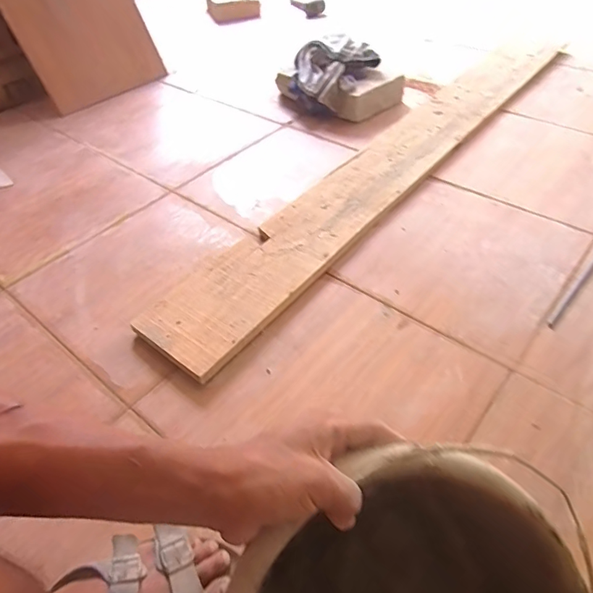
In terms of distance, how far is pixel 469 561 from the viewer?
38.6cm

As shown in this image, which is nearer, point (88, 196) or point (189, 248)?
point (189, 248)

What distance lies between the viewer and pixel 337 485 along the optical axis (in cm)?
27.2

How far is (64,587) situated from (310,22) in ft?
6.227

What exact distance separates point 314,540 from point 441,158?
0.872m

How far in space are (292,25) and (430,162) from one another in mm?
1098

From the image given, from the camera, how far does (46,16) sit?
125.4cm

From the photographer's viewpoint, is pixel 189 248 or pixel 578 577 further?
pixel 189 248

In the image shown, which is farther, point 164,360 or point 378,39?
point 378,39

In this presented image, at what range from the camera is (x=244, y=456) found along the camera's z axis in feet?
0.896

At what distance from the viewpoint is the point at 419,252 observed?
2.778 feet

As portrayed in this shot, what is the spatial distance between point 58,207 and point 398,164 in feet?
2.476

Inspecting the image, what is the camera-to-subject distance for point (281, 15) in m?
1.769

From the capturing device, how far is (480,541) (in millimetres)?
385

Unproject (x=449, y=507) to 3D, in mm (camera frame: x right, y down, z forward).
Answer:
(132, 182, 396)

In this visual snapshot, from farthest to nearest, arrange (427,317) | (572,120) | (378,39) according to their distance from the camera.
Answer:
1. (378,39)
2. (572,120)
3. (427,317)

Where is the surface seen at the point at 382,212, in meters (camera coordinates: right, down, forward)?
(0.171, -0.168, 0.909)

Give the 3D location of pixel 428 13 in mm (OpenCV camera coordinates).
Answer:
(596, -1274, 2058)

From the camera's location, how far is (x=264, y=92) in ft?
5.779

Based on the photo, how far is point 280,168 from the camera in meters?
1.057

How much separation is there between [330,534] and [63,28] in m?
1.472

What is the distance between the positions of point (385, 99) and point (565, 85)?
507 millimetres

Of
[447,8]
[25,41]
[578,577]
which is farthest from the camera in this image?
[447,8]
